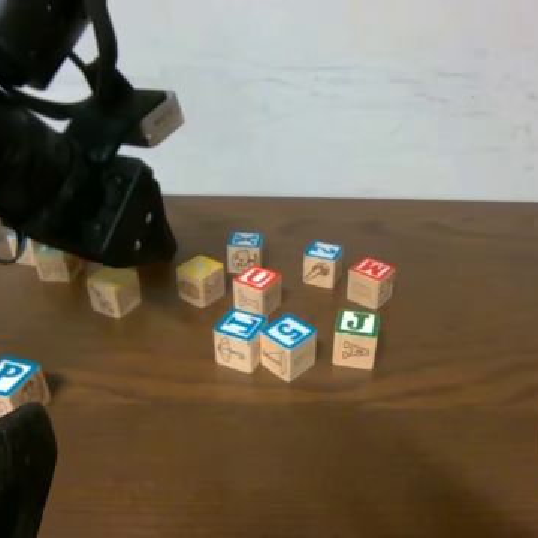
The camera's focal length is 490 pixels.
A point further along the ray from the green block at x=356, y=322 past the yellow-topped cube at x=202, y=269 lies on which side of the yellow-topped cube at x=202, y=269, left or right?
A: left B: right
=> A
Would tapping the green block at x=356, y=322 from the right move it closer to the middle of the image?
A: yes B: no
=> A
